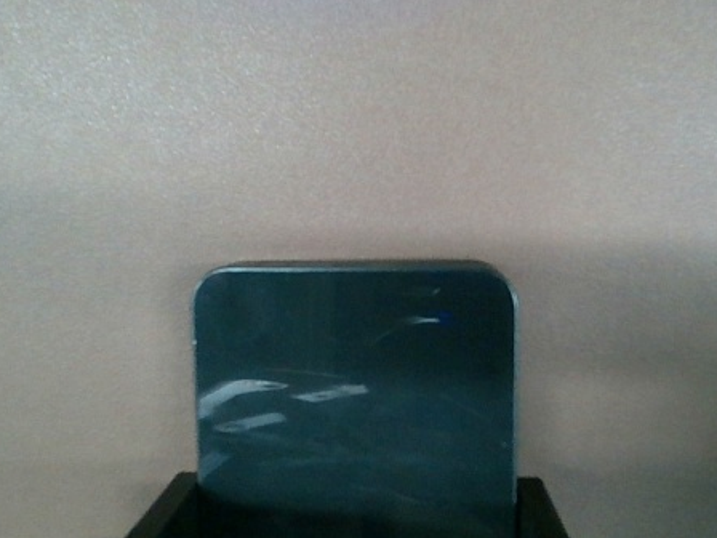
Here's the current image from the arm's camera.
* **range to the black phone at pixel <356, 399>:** 5 in.
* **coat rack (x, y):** Not in view.
